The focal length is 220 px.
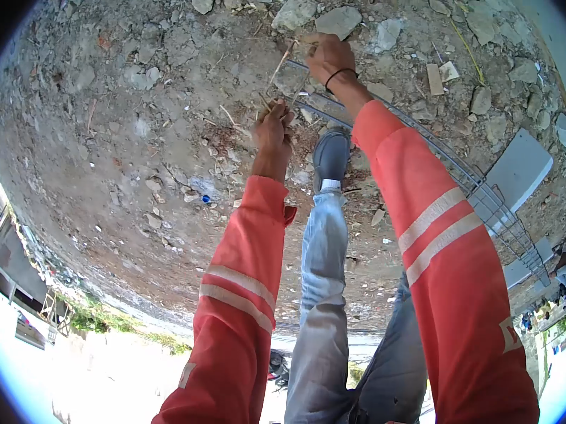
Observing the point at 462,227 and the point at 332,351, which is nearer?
the point at 462,227

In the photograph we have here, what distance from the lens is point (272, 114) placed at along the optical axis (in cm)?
36.9

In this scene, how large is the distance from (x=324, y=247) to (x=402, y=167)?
41.5cm

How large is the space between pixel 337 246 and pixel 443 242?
45.0cm

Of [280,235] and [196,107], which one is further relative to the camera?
[196,107]

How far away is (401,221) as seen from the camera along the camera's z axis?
0.213m

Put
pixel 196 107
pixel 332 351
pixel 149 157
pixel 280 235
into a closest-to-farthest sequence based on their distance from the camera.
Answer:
pixel 280 235 < pixel 332 351 < pixel 196 107 < pixel 149 157

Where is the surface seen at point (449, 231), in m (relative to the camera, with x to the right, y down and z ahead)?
(0.161, 0.019, 0.165)

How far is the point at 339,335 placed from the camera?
1.427 ft

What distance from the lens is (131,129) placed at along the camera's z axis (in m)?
0.675

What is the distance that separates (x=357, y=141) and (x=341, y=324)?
0.412 metres

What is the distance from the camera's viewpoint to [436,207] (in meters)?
0.179

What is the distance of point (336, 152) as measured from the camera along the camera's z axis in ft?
2.074

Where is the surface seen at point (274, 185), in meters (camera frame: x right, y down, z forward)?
(-0.013, -0.040, 0.334)

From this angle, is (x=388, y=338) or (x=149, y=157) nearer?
(x=388, y=338)

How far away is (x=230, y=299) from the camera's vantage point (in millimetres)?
247

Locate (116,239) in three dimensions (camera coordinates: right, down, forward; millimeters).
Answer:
(-1416, 224, 1429)

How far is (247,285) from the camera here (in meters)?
0.255

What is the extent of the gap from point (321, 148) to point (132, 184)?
3.055 feet

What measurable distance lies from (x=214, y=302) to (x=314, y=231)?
454 millimetres

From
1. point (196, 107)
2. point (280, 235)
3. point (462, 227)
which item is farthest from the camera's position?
point (196, 107)

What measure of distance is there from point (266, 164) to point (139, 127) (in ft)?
2.218

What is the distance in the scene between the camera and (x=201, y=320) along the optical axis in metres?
0.247
